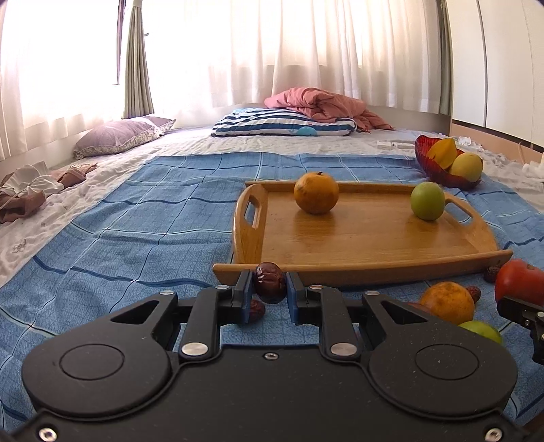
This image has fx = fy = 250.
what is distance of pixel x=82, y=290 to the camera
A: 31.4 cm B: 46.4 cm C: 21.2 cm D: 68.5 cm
C
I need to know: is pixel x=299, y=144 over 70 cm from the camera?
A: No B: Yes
B
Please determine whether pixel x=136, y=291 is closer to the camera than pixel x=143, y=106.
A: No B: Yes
B
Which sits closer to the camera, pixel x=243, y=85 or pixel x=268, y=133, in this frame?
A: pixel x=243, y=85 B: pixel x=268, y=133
B
